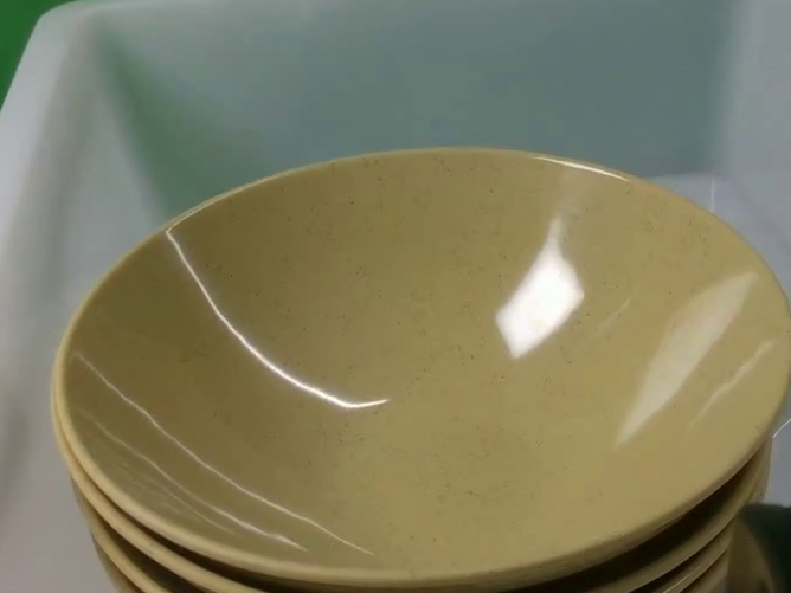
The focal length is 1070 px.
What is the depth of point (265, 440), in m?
0.39
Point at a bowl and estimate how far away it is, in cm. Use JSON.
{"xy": [426, 366], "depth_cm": 41.8}
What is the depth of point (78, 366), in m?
0.33
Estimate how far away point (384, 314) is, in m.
0.42
